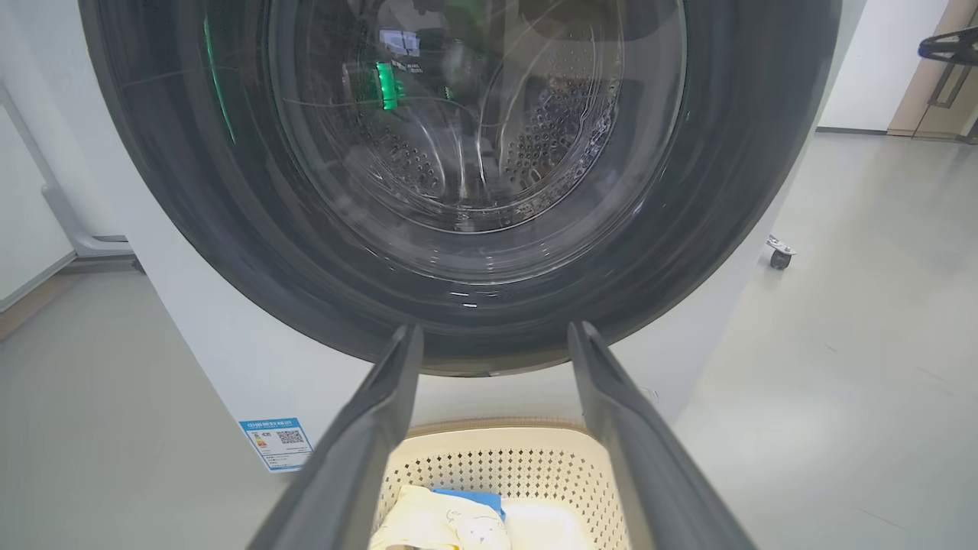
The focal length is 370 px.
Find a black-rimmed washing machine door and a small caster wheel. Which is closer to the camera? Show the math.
Black-rimmed washing machine door: at (230, 228), depth ≈ 27.8 cm
Small caster wheel: at (778, 257), depth ≈ 104.5 cm
Comparison: 27.8 < 104.5
Closer: black-rimmed washing machine door
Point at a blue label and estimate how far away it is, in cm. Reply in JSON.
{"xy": [277, 441], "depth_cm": 46.2}
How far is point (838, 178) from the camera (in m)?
1.815
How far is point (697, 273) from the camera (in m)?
0.338
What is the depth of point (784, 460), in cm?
56.6
